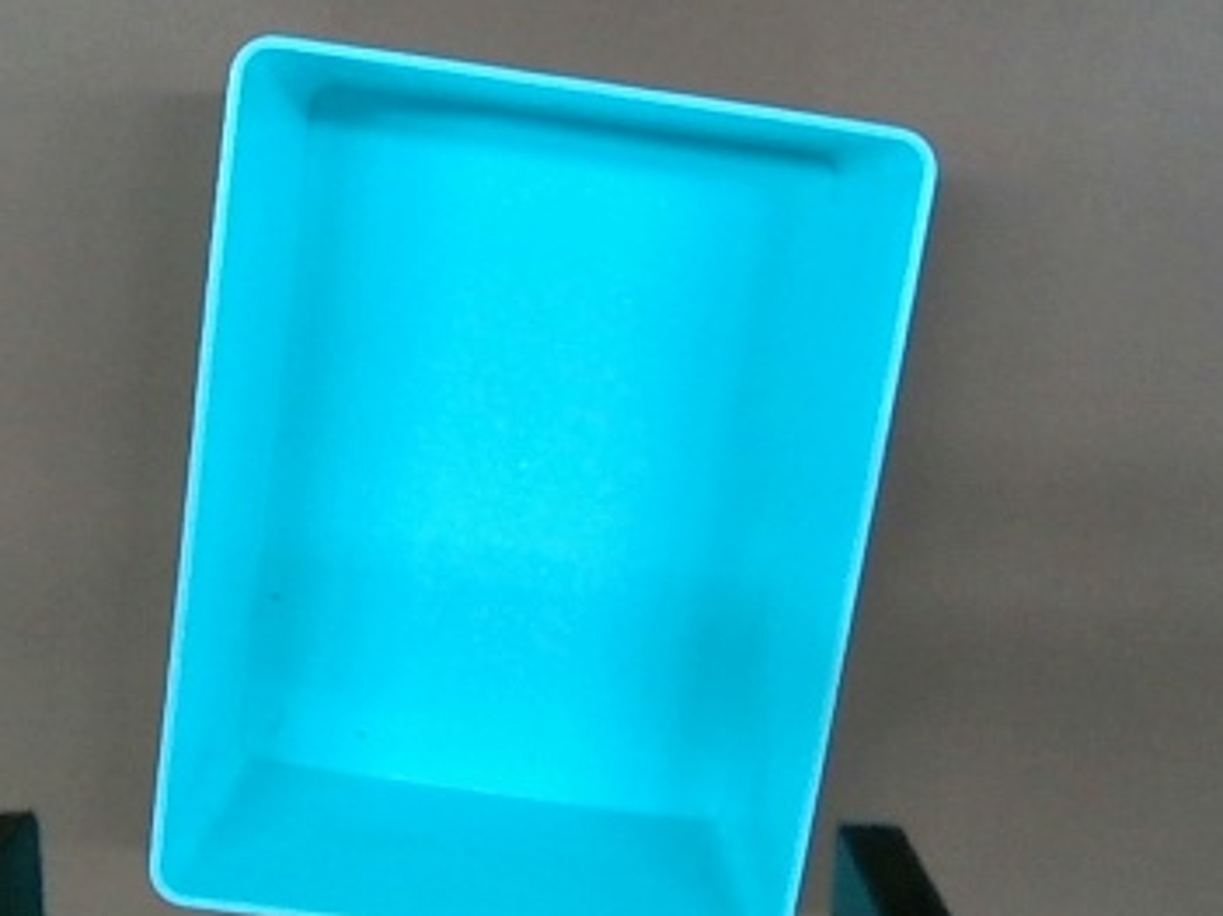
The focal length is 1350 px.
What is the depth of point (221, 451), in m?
0.50
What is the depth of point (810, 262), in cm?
54.6
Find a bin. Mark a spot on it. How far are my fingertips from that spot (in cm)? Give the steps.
Where the fingertips would meet: at (449, 851), depth ≈ 16.4 cm
Bin: at (465, 858), depth ≈ 53.9 cm
Forward = object depth − fingertip depth = 53.9 − 16.4 = 37.5 cm
Right of the fingertips ≈ -1.9 cm
Down from the fingertips ≈ 14.0 cm
Distance = √(forward² + right² + down²) = √(37.5² + (-1.9)² + 14.0²) = 40.1 cm
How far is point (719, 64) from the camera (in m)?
0.54
